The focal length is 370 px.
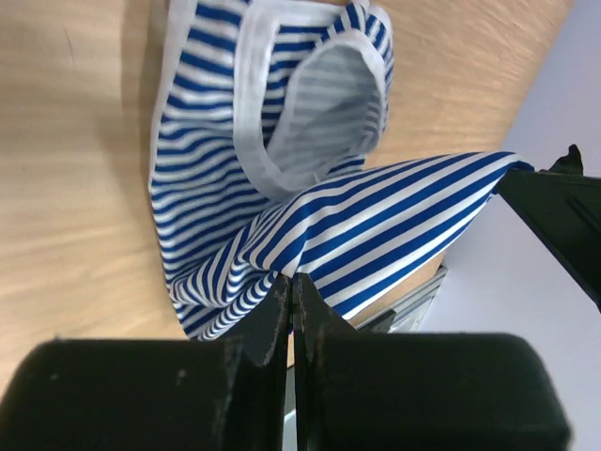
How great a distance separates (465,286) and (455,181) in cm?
62.4

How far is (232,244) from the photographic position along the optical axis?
7.93 inches

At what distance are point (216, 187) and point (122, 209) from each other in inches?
1.97

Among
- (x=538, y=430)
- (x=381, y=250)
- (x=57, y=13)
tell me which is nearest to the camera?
(x=538, y=430)

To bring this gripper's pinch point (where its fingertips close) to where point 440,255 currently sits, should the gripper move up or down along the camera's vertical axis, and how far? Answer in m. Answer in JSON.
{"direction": "down", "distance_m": 0.033}

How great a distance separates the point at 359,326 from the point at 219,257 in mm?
396

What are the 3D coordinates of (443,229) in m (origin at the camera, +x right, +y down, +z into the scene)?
(0.073, 0.001, 0.188)

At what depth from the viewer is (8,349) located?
0.606 feet

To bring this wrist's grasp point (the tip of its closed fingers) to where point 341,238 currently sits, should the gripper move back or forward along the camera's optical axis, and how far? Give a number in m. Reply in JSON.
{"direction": "forward", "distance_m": 0.020}

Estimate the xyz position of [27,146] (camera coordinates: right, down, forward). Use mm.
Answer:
(-110, -33, 146)

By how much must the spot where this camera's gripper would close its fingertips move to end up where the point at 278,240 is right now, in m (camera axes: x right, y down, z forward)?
(-0.007, -0.013, 0.013)

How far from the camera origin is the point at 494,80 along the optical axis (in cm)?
44.5

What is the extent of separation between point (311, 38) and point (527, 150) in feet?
1.802

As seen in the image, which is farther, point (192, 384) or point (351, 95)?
point (351, 95)

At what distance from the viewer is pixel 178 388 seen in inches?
1.22

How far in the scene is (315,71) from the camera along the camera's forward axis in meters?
0.218

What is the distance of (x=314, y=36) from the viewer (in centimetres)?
20.7

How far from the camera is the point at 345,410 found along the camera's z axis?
31 mm

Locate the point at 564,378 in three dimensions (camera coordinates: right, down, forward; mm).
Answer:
(464, 265, 643)

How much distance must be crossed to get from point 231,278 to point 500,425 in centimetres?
16.3

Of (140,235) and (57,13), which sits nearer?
(57,13)

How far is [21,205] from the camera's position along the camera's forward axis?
0.510 ft

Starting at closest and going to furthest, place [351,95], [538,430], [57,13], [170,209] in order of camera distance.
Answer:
[538,430] → [57,13] → [170,209] → [351,95]

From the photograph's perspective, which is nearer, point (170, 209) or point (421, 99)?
point (170, 209)

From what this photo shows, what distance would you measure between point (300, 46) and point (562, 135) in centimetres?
55.3

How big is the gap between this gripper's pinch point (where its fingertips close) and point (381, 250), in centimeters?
5.0

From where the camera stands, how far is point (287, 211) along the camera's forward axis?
170mm
